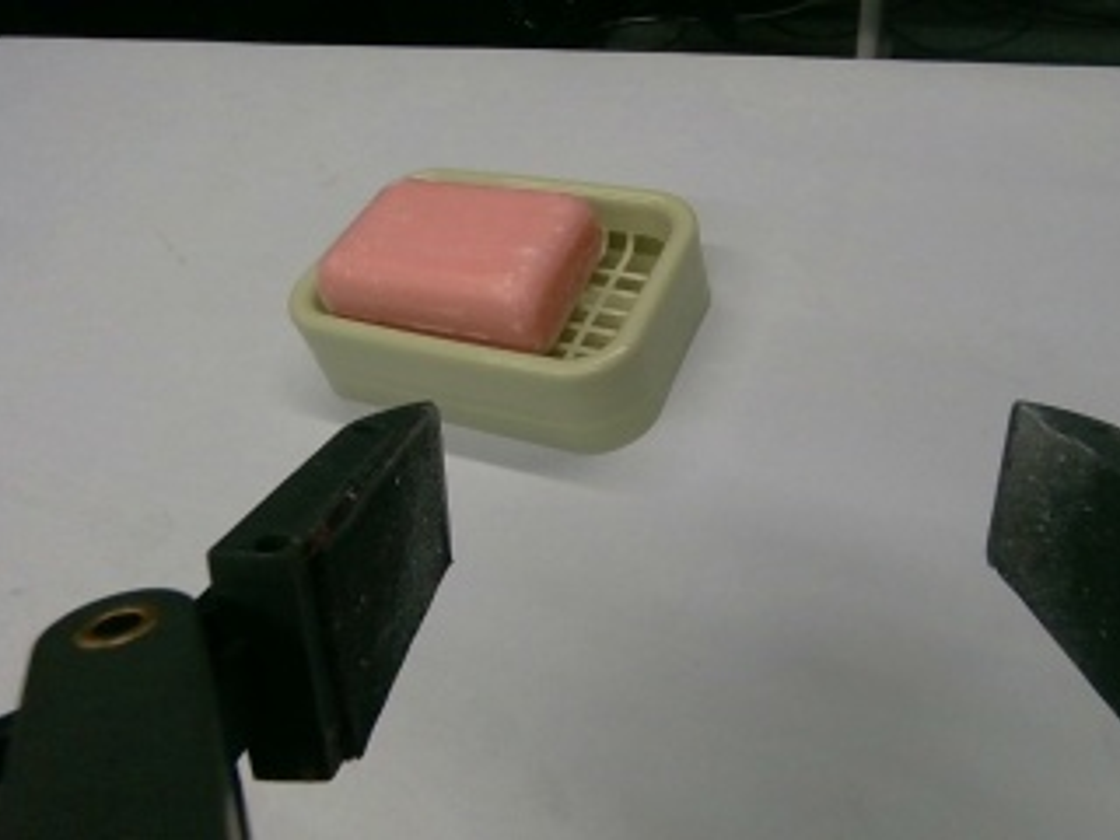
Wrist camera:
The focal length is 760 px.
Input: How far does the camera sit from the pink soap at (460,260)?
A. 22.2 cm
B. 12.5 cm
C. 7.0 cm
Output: A
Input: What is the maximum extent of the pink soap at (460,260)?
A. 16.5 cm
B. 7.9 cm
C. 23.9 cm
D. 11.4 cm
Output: B
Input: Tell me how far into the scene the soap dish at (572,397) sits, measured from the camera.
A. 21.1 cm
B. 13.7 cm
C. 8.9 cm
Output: A
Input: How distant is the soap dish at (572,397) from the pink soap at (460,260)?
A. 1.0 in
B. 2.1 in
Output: B
